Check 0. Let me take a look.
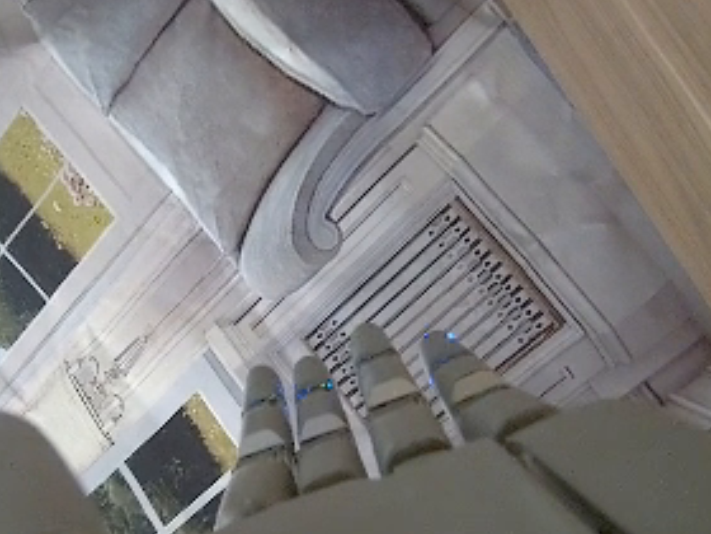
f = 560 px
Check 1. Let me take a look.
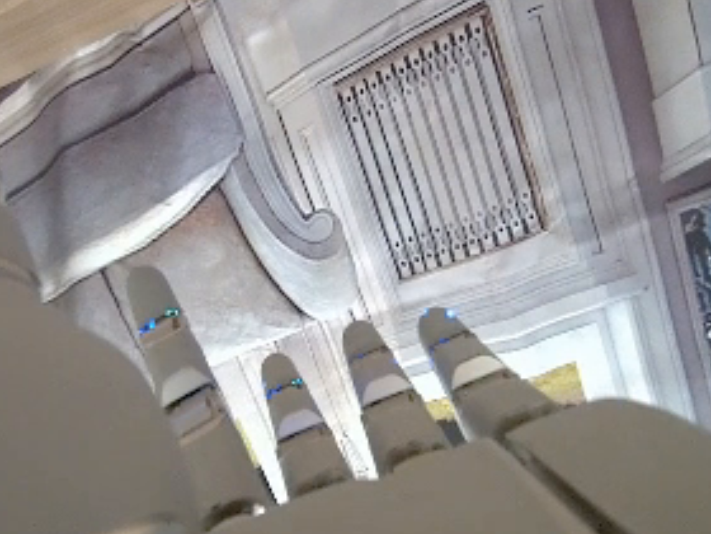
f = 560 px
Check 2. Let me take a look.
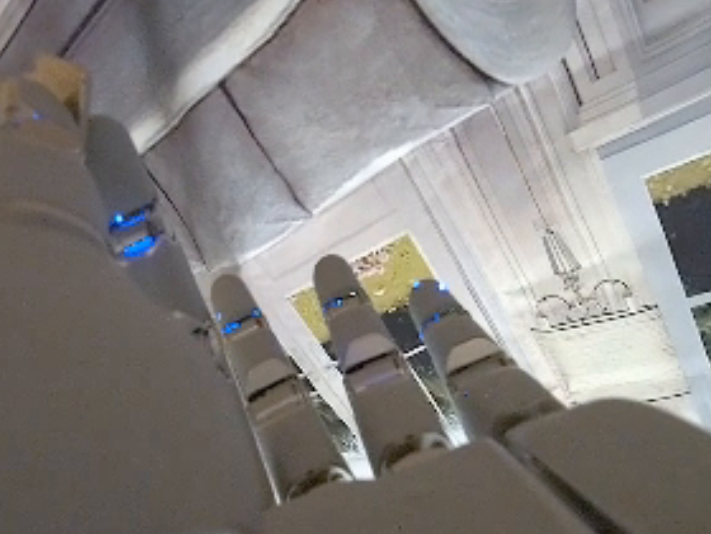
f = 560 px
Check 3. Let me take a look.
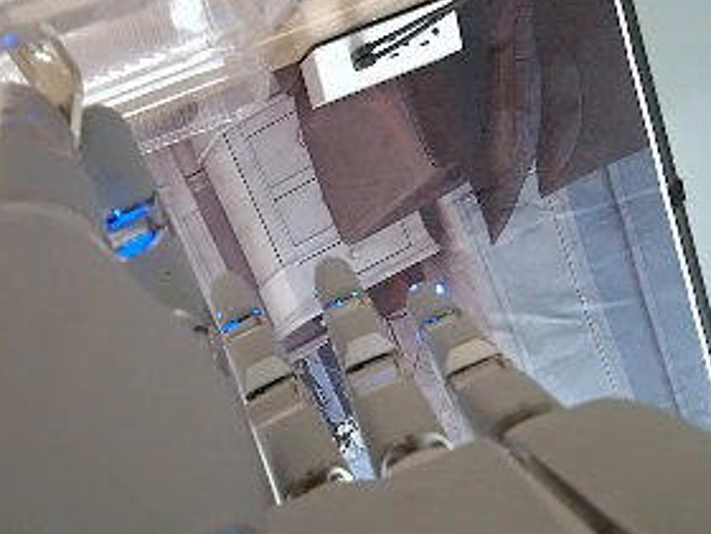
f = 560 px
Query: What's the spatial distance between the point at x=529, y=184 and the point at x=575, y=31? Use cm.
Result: 15.0 centimetres
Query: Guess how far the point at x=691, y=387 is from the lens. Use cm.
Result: 81.4 centimetres
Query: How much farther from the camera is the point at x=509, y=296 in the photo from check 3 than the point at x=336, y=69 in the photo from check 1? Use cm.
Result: 17.9 centimetres
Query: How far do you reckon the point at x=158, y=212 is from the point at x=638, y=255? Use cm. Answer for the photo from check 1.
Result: 45.7 centimetres
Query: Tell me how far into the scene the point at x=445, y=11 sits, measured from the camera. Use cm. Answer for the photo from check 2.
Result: 49.0 centimetres
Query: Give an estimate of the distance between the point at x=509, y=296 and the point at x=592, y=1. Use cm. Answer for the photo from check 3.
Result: 30.0 centimetres
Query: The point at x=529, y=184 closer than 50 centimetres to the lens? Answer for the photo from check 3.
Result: No
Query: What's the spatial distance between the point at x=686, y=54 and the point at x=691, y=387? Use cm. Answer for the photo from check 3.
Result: 97.7 centimetres
